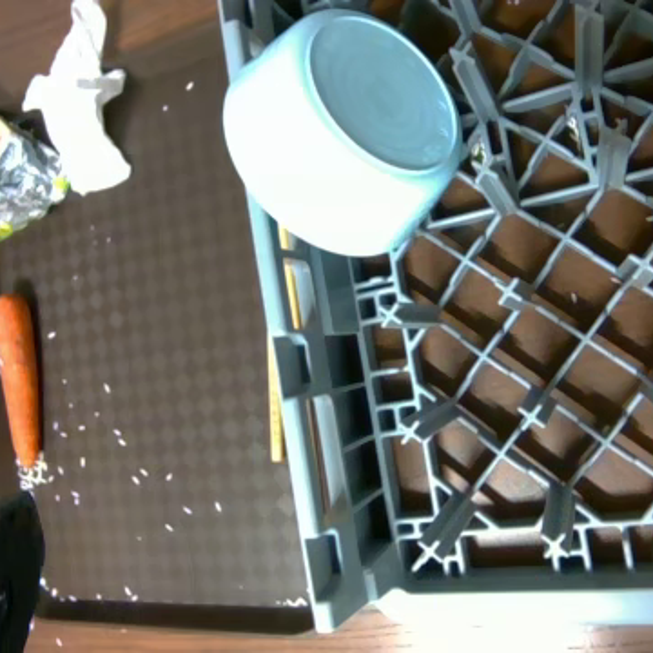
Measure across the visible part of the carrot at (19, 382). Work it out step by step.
True size ~ 13.2 cm
Edges: (5, 294), (33, 462)
Size in pixels = sqrt((33 - 5)**2 + (462 - 294)**2) = 170 px
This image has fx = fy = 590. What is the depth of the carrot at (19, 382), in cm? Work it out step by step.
Depth = focal length * true size / size in pixels = 590 * 13.2 / 170 = 45.8 cm
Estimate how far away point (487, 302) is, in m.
0.335
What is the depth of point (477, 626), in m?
0.337
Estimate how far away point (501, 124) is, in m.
0.322
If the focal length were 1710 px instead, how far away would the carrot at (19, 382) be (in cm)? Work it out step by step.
Depth = focal length * true size / size in pixels = 1710 * 13.2 / 170 = 132.8 cm
